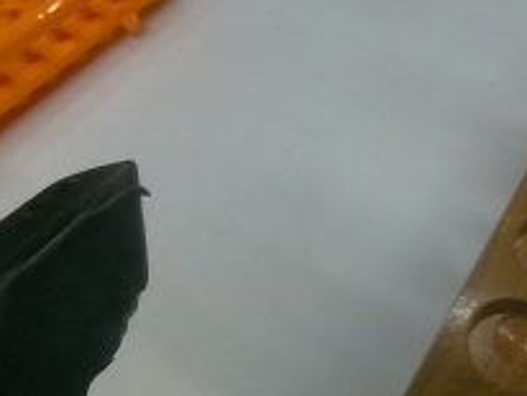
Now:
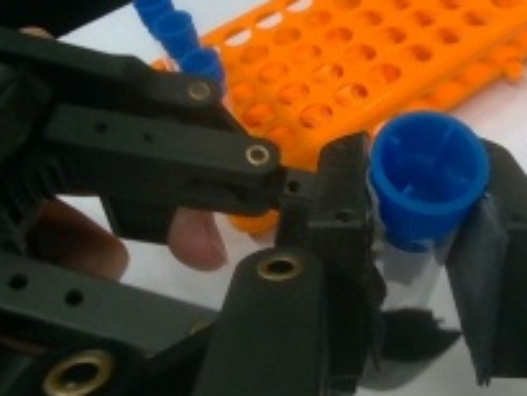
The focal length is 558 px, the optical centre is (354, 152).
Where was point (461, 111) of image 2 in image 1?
[88, 68]
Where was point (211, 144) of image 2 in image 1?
out of view
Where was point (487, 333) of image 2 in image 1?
on the gripper
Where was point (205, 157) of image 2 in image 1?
out of view
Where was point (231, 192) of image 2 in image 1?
moved
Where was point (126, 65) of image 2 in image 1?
moved
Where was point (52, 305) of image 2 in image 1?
moved
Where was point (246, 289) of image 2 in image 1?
on the gripper
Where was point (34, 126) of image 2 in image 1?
out of view
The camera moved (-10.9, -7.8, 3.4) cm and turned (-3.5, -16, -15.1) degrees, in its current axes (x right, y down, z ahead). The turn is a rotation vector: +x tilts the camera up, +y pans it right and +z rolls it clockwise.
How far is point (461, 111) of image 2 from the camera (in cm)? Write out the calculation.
In image 1: (88, 68)
Lens distortion: small
Corrected for the turn = (88, 68) rotated by (3.5, 16, 15.1) degrees = (289, -2)
Shift in x = 289 - 461 = -172 px
Pixels from centre = 289 - 354 = -65 px
Depth = (focal length · move right - pixels from centre · move ahead) / shift = (558 · (-10.9) - (-65) · 3.4) / (-172) = (-6082.2 - (-221)) / (-172) = -5861.2 / (-172) = 34.1 cm
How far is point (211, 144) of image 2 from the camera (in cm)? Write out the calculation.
In image 1: out of view, so can't triangulate
Estimated depth ≈ 12.5 cm
